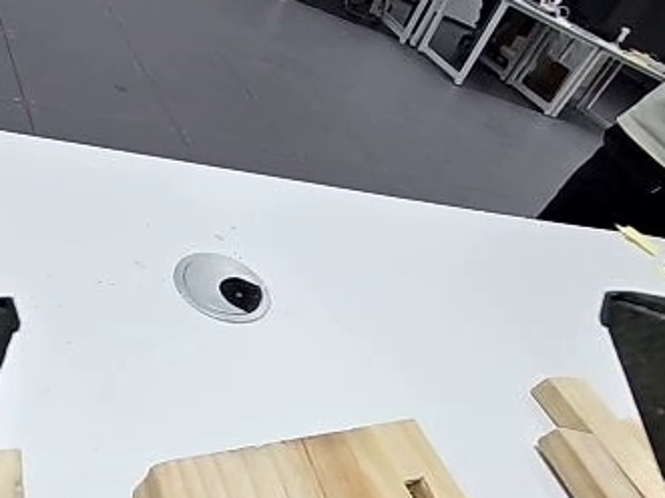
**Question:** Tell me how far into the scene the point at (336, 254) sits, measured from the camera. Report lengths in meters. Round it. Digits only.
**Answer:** 0.46

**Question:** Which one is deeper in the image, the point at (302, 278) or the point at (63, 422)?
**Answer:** point at (302, 278)

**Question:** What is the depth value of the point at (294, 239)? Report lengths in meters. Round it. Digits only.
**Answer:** 0.45

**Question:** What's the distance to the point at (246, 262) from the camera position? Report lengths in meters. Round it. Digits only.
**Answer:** 0.40

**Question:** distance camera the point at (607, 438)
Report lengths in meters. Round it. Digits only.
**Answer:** 0.38

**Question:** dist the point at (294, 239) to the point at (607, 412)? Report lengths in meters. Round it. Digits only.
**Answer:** 0.25

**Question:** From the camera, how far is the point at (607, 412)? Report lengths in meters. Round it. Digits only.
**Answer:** 0.41

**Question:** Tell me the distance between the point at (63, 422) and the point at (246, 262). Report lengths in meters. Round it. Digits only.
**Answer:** 0.17

